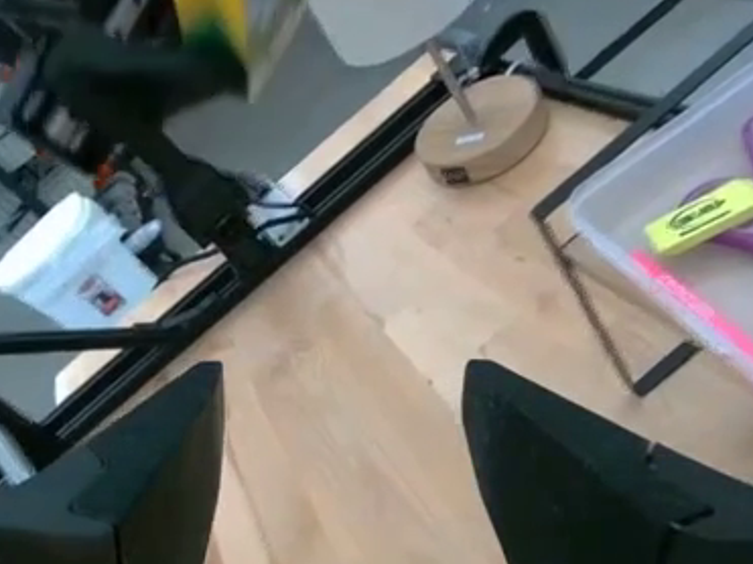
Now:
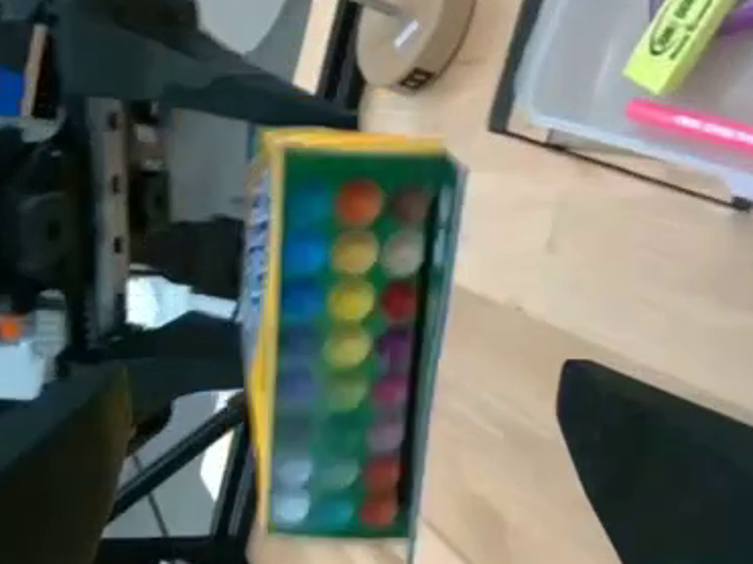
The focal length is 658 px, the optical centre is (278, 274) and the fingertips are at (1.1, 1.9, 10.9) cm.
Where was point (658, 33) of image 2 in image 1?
[681, 216]
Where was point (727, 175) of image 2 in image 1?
[683, 318]
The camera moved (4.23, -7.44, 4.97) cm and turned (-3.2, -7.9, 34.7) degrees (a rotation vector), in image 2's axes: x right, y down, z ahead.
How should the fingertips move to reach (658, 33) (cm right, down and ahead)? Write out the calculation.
In image 1: (681, 216)
Lens distortion: small
With the camera's turn undone = (681, 216) rotated by (3.2, 7.9, -34.7) degrees = (688, -99)
Shift in y = -99 - 33 = -132 px
Pixels from centre = -99 - 274 = -373 px
Depth = (focal length * move down - pixels from centre * move ahead) / shift = (658 * (-7.44) - (-373) * 4.97) / (-132) = (-4895.52 - (-1853.81)) / (-132) = -3041.71 / (-132) = 23.0 cm
Right of the camera: about 13.4 cm
Down from the camera: about -8.6 cm
Offset = (right, down, depth) - fingertips = (13.4, -8.6, 23.0) - (1.1, 1.9, 10.9) = (12.3, -10.5, 12.1) cm
Would the fingertips close on that exact spot? no
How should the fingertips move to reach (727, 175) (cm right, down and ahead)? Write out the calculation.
In image 1: (683, 318)
Lens distortion: small
With the camera's turn undone = (683, 318) rotated by (3.2, 7.9, -34.7) degrees = (754, -7)
Shift in y = -7 - 175 = -182 px
Pixels from centre = -7 - 274 = -281 px
Depth = (focal length * move down - pixels from centre * move ahead) / shift = (658 * (-7.44) - (-281) * 4.97) / (-182) = (-4895.52 - (-1396.57)) / (-182) = -3498.95 / (-182) = 19.2 cm
Right of the camera: about 13.3 cm
Down from the camera: about -2.9 cm
Offset = (right, down, depth) - fingertips = (13.3, -2.9, 19.2) - (1.1, 1.9, 10.9) = (12.2, -4.8, 8.3) cm
Would the fingertips close on that exact spot? no
